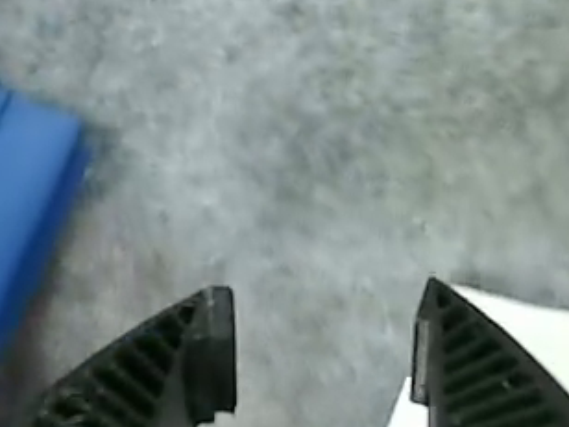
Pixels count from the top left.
<question>Report the depth value at the spot at pixel x=484, y=420.
[A] 0.10 m [B] 0.04 m</question>
<answer>A</answer>
<question>Let me know the depth of the spot at pixel x=233, y=222.
[A] 0.22 m [B] 0.14 m</question>
<answer>B</answer>
<question>how far away is the spot at pixel x=239, y=372 from the camera in this shot
[A] 0.38 m [B] 0.15 m [C] 0.09 m [D] 0.24 m</question>
<answer>B</answer>
<question>Which has the larger distance to the camera, the spot at pixel x=80, y=252 or the spot at pixel x=161, y=331?
[A] the spot at pixel x=161, y=331 [B] the spot at pixel x=80, y=252</question>
<answer>B</answer>
